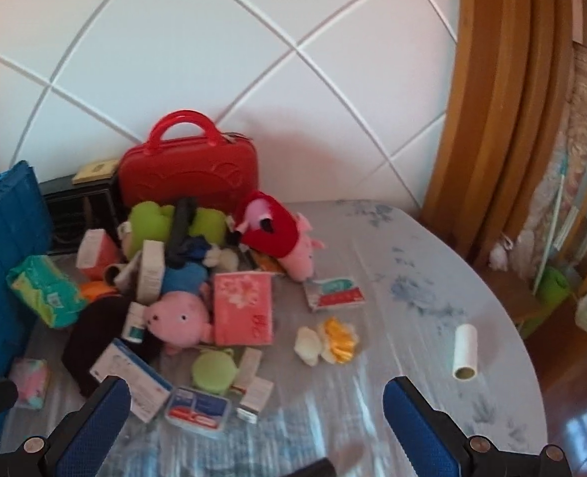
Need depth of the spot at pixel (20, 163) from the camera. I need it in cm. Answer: 40.4 centimeters
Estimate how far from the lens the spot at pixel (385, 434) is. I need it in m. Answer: 0.374 meters
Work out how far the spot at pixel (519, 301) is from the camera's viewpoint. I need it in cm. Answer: 93.5 centimeters
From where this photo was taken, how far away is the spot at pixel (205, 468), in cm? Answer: 31.2 centimeters
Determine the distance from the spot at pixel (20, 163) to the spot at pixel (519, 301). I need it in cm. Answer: 153.0 centimeters
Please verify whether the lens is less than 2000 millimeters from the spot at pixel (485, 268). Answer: yes
